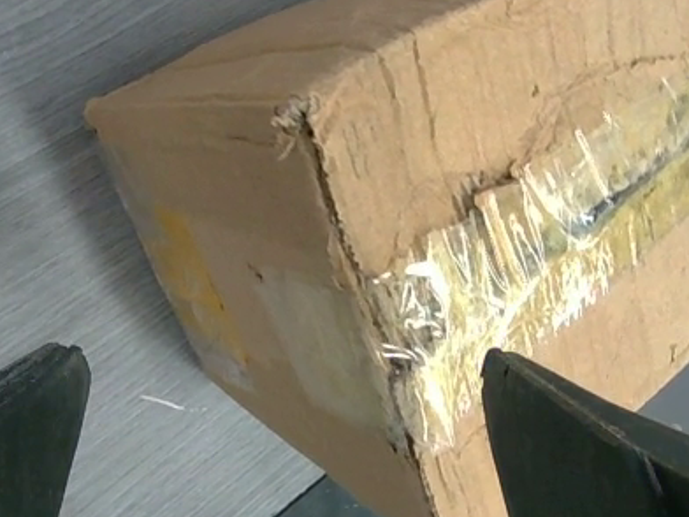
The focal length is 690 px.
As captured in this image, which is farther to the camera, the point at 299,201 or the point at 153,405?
the point at 153,405

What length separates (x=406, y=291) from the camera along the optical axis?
0.169 meters

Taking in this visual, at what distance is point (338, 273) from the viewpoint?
0.162 m

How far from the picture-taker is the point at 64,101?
0.283 metres

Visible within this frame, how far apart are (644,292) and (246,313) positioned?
0.130 metres

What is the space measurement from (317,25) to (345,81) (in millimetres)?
50

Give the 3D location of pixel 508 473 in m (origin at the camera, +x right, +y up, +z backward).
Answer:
(0.031, -0.041, -0.133)

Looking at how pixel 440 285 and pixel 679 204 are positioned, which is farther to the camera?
pixel 679 204

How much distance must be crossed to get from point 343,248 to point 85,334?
190 millimetres

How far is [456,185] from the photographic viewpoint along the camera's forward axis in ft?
0.585

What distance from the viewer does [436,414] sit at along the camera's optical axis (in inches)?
7.05

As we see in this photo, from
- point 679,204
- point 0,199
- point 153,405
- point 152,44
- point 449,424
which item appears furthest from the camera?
point 153,405

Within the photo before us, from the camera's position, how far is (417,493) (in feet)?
0.614

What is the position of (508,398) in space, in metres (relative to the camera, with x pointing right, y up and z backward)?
(0.031, -0.027, -0.133)

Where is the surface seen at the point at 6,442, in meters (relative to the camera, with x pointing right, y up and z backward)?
(-0.053, -0.029, -0.104)

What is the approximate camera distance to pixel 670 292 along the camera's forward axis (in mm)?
239

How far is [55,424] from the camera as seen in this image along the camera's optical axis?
0.125 meters

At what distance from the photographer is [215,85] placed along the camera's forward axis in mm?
191

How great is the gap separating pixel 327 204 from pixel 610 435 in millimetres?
79

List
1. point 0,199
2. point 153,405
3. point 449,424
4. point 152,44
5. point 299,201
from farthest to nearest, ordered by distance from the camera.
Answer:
point 153,405 → point 152,44 → point 0,199 → point 449,424 → point 299,201

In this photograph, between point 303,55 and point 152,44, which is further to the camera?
point 152,44

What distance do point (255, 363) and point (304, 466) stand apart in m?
0.157

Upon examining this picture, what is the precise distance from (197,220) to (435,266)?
87 mm
